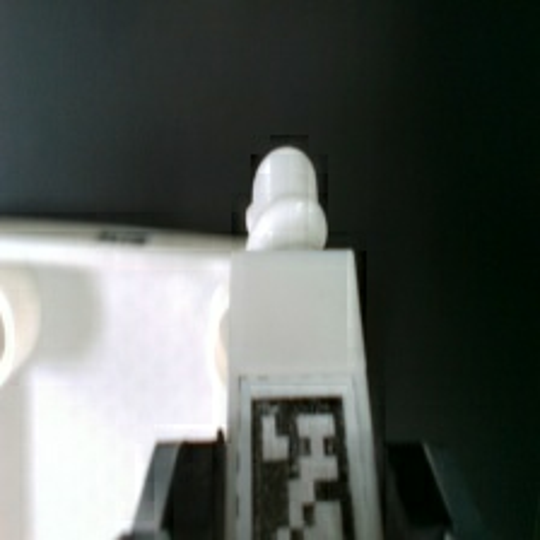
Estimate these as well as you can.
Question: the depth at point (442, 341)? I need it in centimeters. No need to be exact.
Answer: 22

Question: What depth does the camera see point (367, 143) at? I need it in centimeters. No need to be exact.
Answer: 21

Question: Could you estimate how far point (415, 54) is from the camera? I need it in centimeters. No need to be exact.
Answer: 21

